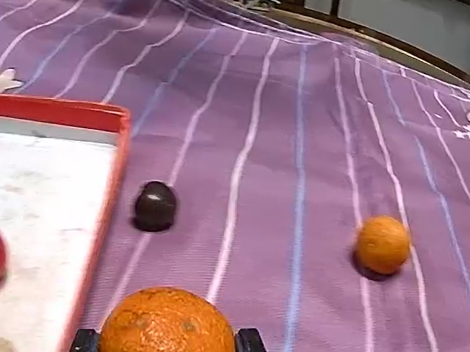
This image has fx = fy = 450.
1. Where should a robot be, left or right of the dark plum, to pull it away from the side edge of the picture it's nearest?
right
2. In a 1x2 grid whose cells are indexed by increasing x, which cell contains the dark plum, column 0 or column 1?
column 0
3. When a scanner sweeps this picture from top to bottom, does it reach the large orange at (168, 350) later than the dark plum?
yes
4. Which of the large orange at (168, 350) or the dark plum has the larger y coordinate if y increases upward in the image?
the dark plum
